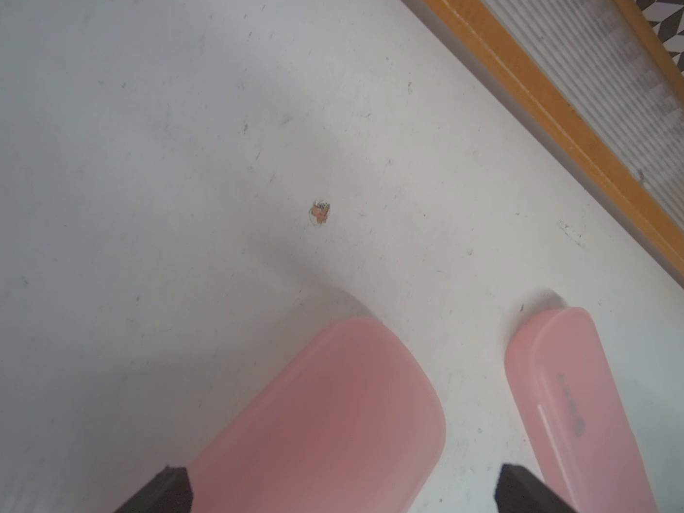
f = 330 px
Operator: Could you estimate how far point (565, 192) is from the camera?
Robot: 26.5 centimetres
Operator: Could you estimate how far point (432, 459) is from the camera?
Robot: 15.5 centimetres
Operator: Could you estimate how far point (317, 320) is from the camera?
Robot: 14.4 centimetres
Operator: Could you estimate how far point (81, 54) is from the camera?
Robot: 12.2 centimetres
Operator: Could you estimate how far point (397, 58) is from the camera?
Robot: 20.5 centimetres
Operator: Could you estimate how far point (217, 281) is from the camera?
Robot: 12.6 centimetres
